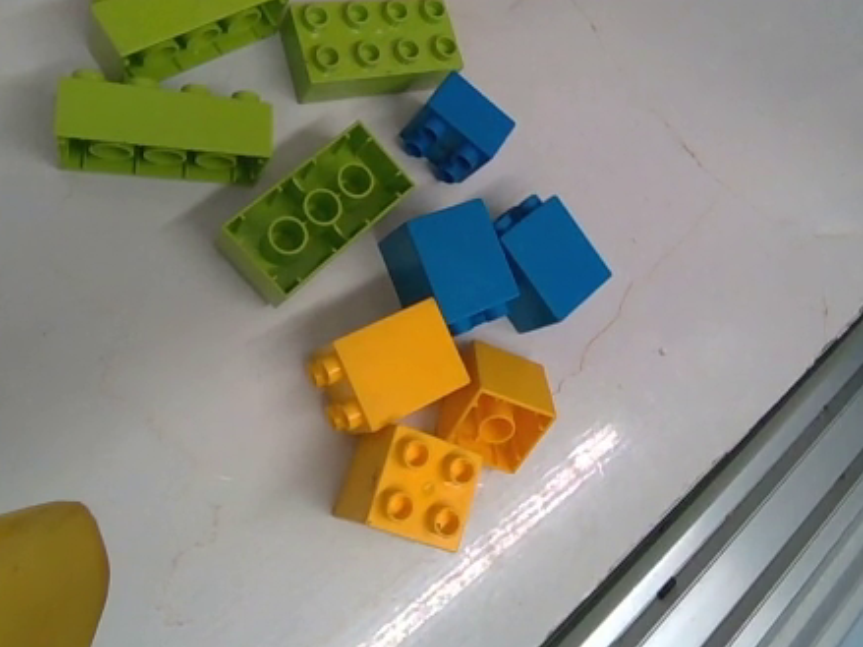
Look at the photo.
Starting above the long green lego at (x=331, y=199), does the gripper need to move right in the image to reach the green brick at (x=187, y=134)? No
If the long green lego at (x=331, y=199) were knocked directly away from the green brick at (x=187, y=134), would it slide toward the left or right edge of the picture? Right
